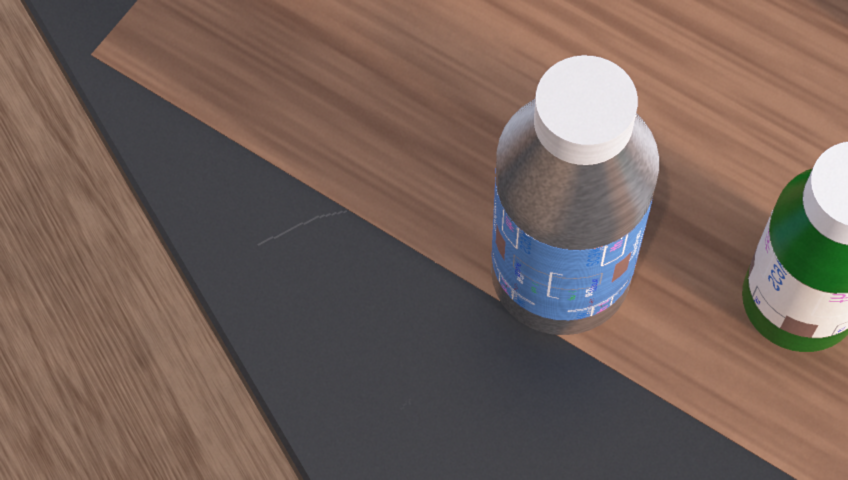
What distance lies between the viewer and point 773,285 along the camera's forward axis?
53.7cm

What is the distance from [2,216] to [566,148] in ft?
3.594

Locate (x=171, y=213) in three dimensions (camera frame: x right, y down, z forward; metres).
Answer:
(-0.095, -0.010, 0.597)

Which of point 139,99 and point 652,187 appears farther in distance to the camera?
point 139,99

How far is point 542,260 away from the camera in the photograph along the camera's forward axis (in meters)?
0.517

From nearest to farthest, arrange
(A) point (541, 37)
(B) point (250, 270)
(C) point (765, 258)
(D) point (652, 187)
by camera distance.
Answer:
1. (D) point (652, 187)
2. (C) point (765, 258)
3. (B) point (250, 270)
4. (A) point (541, 37)

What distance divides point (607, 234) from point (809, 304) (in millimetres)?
82

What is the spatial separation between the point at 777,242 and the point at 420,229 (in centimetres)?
13.8

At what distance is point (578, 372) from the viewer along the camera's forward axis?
1.863ft

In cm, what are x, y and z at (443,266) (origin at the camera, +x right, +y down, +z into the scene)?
(0.7, 1.0, 58.5)

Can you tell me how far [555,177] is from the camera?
0.481m

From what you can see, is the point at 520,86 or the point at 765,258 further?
the point at 520,86

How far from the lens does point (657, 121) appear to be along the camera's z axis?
0.608 metres

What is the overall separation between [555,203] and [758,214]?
134 mm

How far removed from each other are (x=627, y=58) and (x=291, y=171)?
13.9cm

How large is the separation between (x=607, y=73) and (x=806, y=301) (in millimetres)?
117

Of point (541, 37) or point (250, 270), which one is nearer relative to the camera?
point (250, 270)

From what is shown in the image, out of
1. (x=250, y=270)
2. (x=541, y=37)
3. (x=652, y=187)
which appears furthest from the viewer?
(x=541, y=37)

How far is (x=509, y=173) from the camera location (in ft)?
1.625

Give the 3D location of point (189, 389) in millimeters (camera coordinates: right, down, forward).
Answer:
(-207, 132, 1399)

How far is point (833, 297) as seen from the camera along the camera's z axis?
52.1 cm

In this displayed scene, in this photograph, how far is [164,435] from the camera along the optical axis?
138.2 cm

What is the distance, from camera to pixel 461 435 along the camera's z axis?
559mm
